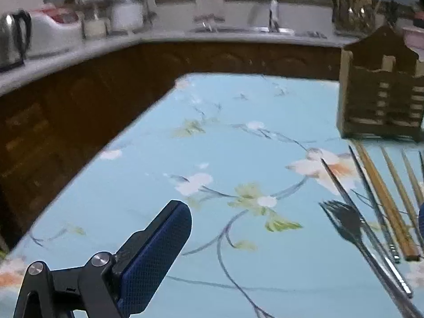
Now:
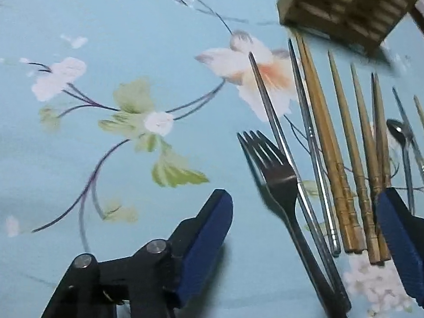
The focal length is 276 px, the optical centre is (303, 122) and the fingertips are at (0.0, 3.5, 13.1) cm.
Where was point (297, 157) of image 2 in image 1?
[362, 210]
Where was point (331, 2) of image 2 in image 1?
[375, 110]
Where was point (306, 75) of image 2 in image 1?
[364, 163]
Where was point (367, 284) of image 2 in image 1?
out of view
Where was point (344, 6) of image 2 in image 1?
[382, 109]
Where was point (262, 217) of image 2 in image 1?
[340, 244]
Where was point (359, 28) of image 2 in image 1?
[400, 122]
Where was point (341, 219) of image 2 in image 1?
[399, 240]
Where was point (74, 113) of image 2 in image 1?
[209, 199]
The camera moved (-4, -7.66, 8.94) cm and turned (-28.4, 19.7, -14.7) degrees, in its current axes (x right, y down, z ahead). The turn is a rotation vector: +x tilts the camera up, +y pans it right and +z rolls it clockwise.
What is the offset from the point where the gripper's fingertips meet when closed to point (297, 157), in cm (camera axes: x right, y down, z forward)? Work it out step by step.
In image 1: (362, 210)
Lens distortion: too large to triangulate
Depth ≈ 20.4 cm
Right of the camera = (x − centre x) × depth ÷ focal length = (297 − 303) × 20.4 ÷ 276 = -0.4 cm
Down from the camera = (y − centre y) × depth ÷ focal length = (157 − 122) × 20.4 ÷ 276 = 2.6 cm
From the fingertips = (right, down, depth) − fingertips = (-0.4, 2.6, 20.4) − (0.0, 3.5, 13.1) = (-0.4, -0.9, 7.3) cm
Between the fingers? no
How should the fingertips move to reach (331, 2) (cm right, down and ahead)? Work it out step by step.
In image 1: (375, 110)
Lens distortion: too large to triangulate
Depth ≈ 29.9 cm
Right of the camera ≈ 3.3 cm
Down from the camera ≈ -14.0 cm
From the fingertips = (right, down, depth) − fingertips = (3.3, -14.0, 29.9) − (0.0, 3.5, 13.1) = (3.3, -17.5, 16.8) cm
Between the fingers? no
